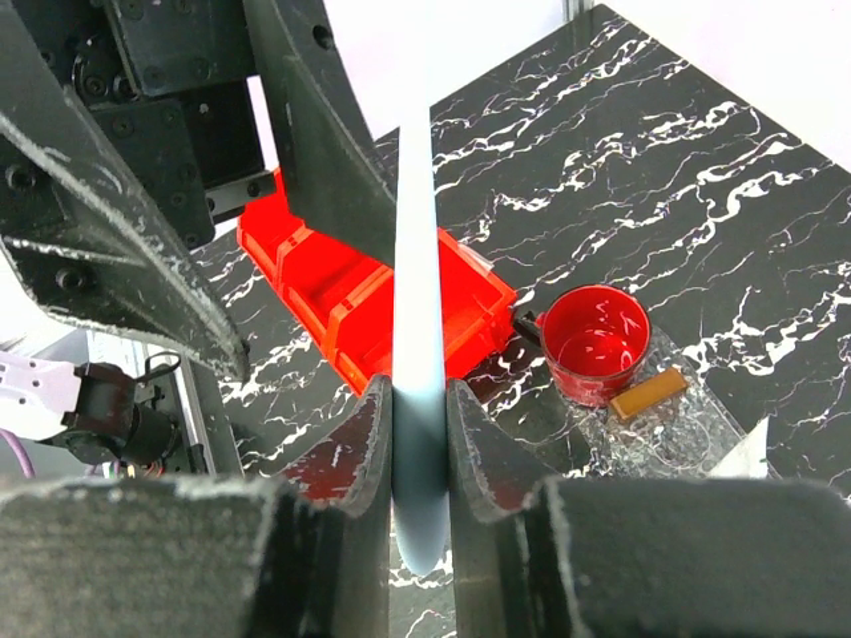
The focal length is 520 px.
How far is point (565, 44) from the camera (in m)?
0.72
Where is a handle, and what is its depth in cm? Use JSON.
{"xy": [415, 306], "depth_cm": 12.8}
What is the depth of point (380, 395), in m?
0.13
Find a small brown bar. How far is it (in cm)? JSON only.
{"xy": [648, 395], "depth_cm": 40.0}
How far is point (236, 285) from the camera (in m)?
0.70
